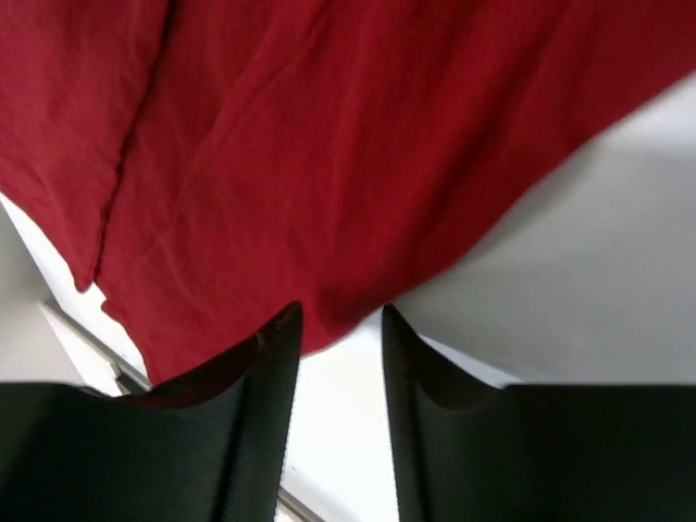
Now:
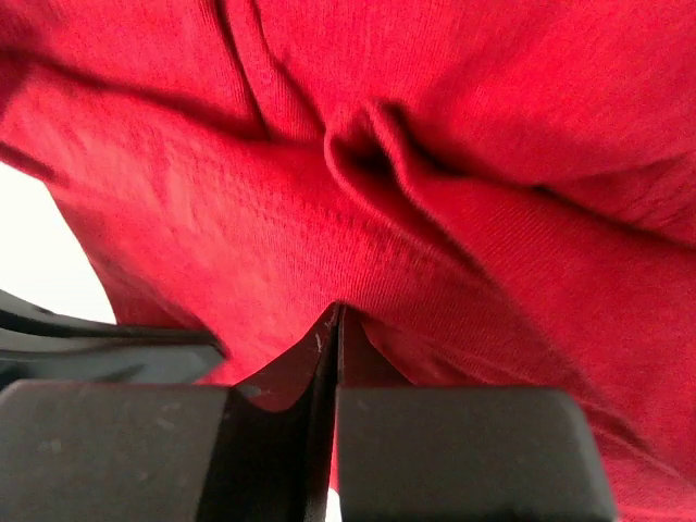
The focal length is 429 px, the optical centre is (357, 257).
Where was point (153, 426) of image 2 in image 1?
on the gripper
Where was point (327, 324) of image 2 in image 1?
on the gripper
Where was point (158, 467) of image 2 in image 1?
on the gripper
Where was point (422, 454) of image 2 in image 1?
on the gripper
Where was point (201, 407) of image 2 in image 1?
on the gripper
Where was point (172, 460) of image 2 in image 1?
on the gripper
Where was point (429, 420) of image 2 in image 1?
on the gripper
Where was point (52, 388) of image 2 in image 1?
on the gripper
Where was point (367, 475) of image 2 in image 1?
on the gripper
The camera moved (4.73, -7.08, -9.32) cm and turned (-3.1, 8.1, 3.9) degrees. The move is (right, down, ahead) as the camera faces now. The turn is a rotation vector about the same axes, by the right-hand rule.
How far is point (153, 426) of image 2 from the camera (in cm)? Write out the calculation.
Match in image 1: it moves with the camera, so can't triangulate
Estimated depth ≈ 3.2 cm
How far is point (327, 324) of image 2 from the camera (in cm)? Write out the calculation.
Match in image 1: it moves with the camera, so can't triangulate
Estimated depth ≈ 12.3 cm
